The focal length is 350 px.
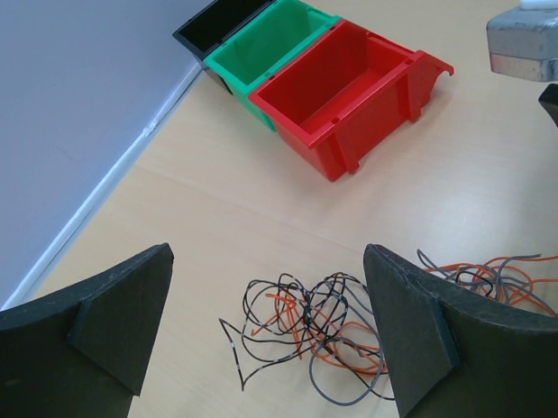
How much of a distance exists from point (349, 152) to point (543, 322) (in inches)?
11.83

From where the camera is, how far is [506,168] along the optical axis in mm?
321

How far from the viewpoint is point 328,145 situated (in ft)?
1.117

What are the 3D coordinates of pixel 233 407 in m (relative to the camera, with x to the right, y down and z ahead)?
(-0.040, 0.175, 0.307)

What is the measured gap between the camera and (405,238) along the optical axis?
325 millimetres

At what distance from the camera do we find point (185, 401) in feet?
1.070

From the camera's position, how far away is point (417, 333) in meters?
0.092

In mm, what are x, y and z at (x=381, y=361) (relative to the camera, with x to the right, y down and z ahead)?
(82, 122, 279)

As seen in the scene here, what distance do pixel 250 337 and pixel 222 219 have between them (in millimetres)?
146

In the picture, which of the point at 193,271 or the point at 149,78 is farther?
the point at 149,78

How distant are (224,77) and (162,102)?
0.701 feet

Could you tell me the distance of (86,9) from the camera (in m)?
0.467

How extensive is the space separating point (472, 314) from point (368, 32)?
0.418 metres

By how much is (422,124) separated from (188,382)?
35.5 centimetres

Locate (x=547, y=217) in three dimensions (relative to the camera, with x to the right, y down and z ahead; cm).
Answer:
(22.2, 0.7, 28.7)

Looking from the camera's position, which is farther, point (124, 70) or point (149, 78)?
point (149, 78)

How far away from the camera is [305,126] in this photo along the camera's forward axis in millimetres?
442

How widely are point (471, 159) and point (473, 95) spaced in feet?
0.280

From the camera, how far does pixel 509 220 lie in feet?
0.976

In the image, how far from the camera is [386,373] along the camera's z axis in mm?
274

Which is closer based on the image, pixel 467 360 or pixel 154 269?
pixel 467 360

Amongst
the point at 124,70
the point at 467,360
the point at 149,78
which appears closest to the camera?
the point at 467,360

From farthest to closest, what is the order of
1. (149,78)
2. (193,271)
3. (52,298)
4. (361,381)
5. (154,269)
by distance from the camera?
(149,78), (193,271), (361,381), (154,269), (52,298)
